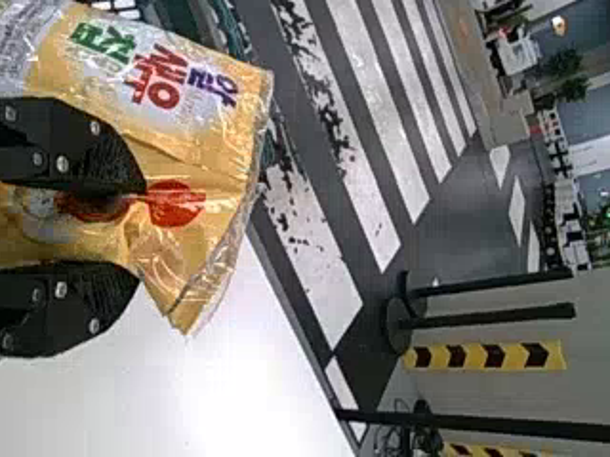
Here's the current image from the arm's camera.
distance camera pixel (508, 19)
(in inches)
319.3 inches
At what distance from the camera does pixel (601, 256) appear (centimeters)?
888.1 centimeters
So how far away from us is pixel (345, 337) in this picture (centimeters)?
203.3 centimeters
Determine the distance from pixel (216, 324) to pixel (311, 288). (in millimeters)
1467 millimeters
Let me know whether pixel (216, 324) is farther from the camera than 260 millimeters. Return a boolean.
True
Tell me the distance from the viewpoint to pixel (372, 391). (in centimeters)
212.2 centimeters
